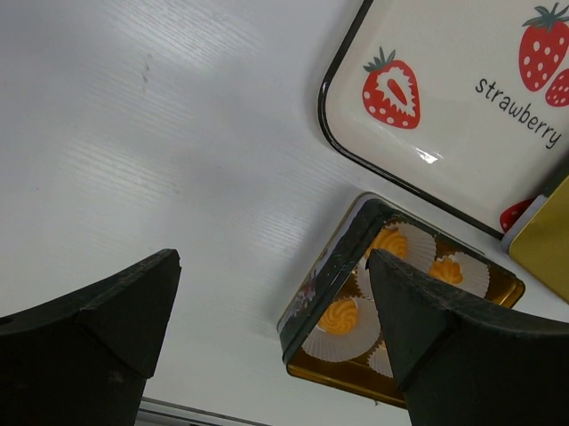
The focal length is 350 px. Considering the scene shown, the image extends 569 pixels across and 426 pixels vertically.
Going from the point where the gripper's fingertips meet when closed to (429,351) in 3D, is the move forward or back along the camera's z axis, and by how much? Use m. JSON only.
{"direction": "back", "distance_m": 0.060}

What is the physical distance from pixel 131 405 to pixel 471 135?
0.32m

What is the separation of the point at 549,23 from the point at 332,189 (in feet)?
0.71

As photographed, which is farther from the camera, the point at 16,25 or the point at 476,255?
the point at 476,255

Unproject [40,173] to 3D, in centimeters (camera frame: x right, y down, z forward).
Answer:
(-18.3, -3.3, 25.5)

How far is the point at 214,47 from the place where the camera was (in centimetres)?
24.4

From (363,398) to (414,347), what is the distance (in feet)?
1.19

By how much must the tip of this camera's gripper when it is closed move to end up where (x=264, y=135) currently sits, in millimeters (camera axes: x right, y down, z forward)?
(-12, -81, 124)

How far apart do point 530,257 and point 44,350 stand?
39.3 cm

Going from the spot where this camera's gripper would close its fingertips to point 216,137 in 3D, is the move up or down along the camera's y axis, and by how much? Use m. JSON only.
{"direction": "up", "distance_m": 0.078}

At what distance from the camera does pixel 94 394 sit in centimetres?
8.3

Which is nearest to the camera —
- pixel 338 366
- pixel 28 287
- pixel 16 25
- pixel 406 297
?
pixel 406 297

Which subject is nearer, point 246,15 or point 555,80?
point 246,15

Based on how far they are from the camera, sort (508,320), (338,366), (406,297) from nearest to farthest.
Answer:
(508,320) → (406,297) → (338,366)

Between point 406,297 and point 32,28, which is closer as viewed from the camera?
point 406,297

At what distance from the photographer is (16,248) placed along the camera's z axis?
0.27 m

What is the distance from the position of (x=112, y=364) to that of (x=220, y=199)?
0.20 meters

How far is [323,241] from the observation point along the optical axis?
1.050 ft

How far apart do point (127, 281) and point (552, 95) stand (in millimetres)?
366

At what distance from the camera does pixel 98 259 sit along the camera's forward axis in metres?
0.29

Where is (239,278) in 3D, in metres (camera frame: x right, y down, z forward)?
(-0.044, 0.055, 0.319)

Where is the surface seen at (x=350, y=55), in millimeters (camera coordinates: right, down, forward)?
(48, -122, 259)

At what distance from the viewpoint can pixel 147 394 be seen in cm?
35.1

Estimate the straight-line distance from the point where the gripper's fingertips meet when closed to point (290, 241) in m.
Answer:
0.17

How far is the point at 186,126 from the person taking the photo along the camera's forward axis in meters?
0.26

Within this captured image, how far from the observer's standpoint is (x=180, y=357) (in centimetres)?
34.1

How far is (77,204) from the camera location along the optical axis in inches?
10.58
